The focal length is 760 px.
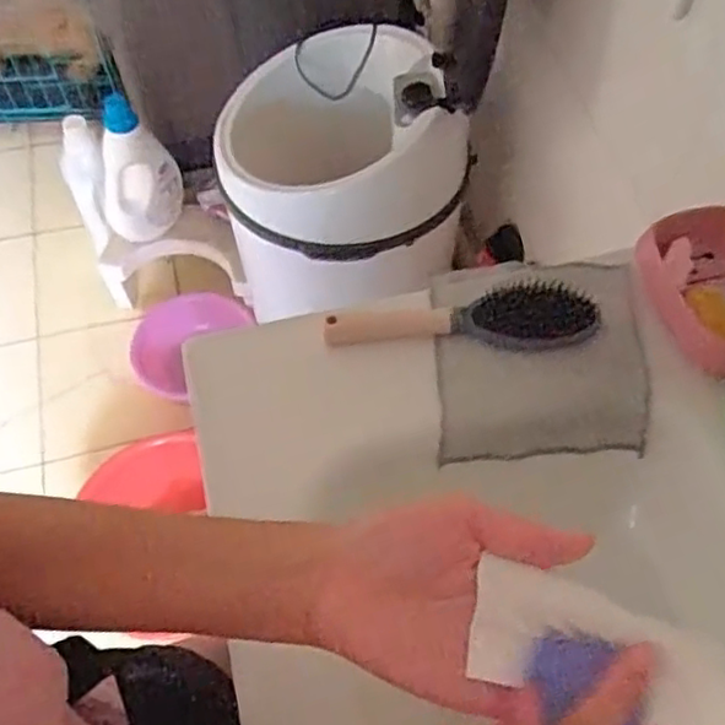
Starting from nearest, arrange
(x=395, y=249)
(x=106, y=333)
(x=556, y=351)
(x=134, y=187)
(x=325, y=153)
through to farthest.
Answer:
1. (x=556, y=351)
2. (x=395, y=249)
3. (x=325, y=153)
4. (x=134, y=187)
5. (x=106, y=333)

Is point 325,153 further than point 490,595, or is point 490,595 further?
point 325,153

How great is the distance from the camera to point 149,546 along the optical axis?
34.5 centimetres

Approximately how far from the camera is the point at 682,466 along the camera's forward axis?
0.583 metres

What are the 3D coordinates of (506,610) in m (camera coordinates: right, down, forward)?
(0.060, 0.104, 0.312)

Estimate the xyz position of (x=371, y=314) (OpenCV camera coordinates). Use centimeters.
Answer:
(0.7, -3.9, 62.2)

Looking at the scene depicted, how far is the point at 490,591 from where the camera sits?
1.031ft

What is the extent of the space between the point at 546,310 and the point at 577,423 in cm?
10.0

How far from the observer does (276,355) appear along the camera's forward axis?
0.636 meters

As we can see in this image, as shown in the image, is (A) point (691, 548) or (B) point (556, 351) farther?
(B) point (556, 351)

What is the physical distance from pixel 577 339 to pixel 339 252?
1.756 feet

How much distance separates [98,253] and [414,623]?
4.669ft

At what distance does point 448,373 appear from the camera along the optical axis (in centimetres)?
61.5

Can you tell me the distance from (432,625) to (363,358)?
336mm

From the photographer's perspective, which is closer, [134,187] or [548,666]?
[548,666]

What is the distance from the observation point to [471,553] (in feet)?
1.024

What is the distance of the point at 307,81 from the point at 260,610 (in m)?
1.050

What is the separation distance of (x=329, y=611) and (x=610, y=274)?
45.4 centimetres

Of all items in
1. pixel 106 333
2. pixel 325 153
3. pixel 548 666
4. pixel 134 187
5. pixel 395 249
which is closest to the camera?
pixel 548 666

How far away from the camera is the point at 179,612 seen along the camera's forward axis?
13.24 inches

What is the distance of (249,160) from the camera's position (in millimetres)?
1335

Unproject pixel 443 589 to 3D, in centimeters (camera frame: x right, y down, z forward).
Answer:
(3.4, 9.4, 31.2)

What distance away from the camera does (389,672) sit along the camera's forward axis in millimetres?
315
